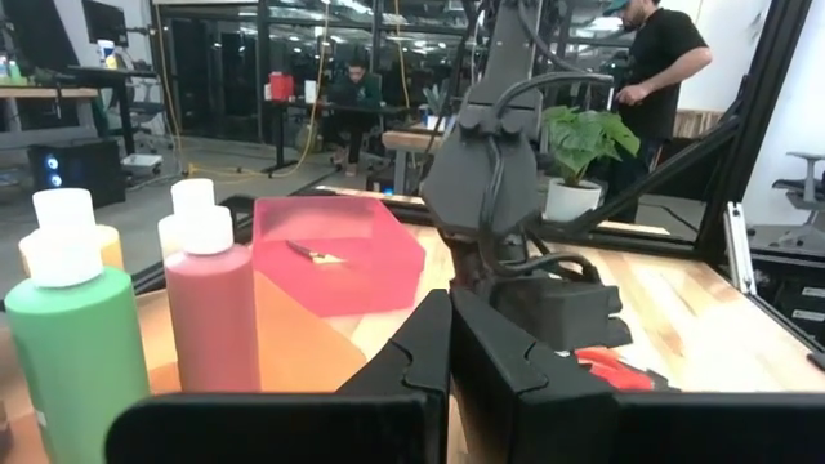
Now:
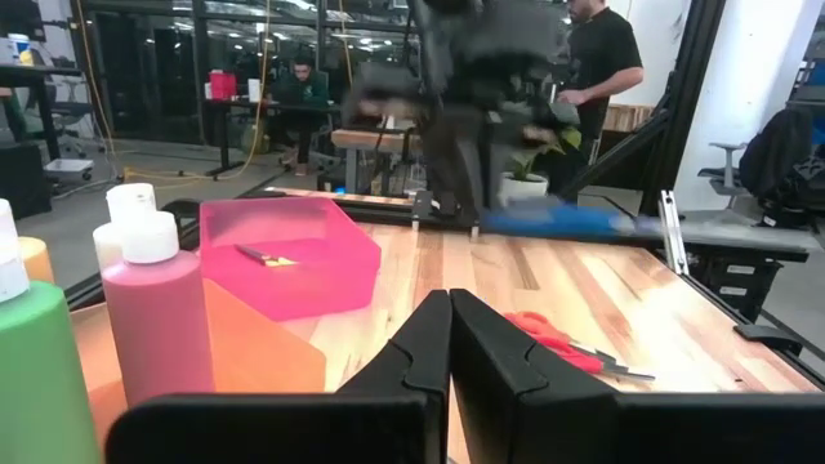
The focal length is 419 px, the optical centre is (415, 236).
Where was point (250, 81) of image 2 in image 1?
[307, 83]
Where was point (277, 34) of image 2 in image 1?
[334, 37]
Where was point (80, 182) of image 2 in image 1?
[150, 176]
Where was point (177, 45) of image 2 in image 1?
[241, 49]
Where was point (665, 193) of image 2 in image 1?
[732, 206]
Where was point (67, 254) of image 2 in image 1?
[136, 242]
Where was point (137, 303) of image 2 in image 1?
[193, 292]
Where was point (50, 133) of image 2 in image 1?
[128, 130]
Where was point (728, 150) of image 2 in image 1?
[810, 160]
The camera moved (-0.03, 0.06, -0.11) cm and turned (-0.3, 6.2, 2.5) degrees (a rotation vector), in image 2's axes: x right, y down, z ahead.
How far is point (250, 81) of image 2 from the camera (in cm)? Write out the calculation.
Same point in image 1: (307, 83)
Lens distortion: small
Without the rotation = (307, 83) rotated by (0.3, -6.2, -2.5) degrees = (250, 81)
Disparity in x = 250 - 250 = 0 px, too small to triangulate
Depth ≈ 365.3 cm
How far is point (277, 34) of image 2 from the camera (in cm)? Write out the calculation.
Same point in image 1: (334, 37)
Lens distortion: small
Without the rotation = (334, 37) rotated by (0.3, -6.2, -2.5) degrees = (276, 33)
Disparity in x = 276 - 277 = -1 px, too small to triangulate
Depth ≈ 396.8 cm
